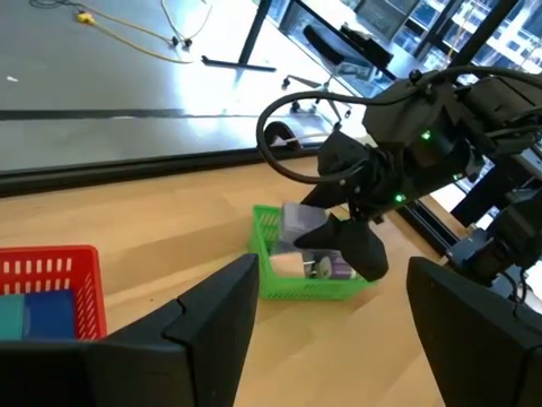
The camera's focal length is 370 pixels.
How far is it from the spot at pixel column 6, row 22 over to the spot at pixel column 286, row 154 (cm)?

approx. 230.4 centimeters

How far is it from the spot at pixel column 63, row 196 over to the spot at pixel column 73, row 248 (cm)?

approx. 13.1 centimeters

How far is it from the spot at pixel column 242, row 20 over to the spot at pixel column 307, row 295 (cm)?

approx. 385.4 centimeters

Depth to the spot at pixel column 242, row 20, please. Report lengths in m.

approx. 3.740 meters

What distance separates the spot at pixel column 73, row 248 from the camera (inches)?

approx. 12.6 inches

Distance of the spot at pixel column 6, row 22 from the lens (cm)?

approx. 215.2 centimeters

